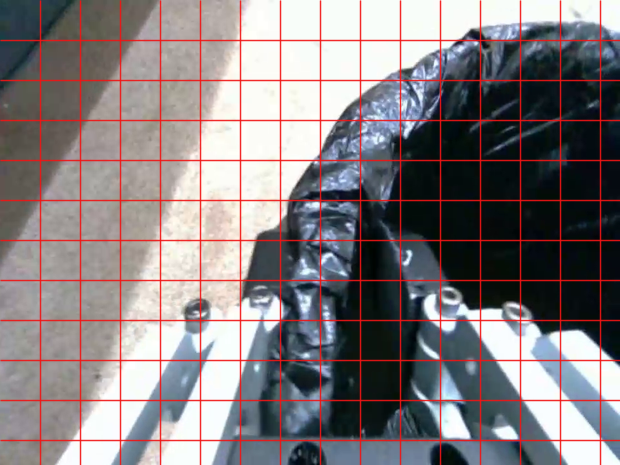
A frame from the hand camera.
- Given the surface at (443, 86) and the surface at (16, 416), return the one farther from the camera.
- the surface at (16, 416)
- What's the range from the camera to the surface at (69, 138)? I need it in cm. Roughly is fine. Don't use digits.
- thirty-eight centimetres
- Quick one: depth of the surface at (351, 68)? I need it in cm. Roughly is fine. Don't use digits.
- forty-nine centimetres
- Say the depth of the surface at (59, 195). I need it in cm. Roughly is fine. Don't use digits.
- thirty-five centimetres
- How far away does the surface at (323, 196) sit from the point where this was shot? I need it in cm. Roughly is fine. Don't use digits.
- twelve centimetres
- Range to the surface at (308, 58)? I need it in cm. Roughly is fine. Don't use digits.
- forty-nine centimetres
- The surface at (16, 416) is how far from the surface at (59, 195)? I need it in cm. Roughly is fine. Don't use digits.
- seventeen centimetres
